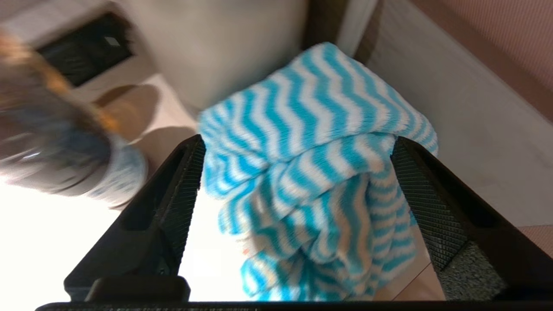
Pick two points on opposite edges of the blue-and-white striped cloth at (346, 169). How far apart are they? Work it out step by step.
True size ≈ 16.1 cm
Endpoints: (233, 236), (428, 121)
Size in the image = sqrt((428 - 233)^2 + (236 - 121)^2) = 226 px
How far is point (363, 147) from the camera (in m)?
0.173
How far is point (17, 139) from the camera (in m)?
0.148
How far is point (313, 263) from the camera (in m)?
0.206
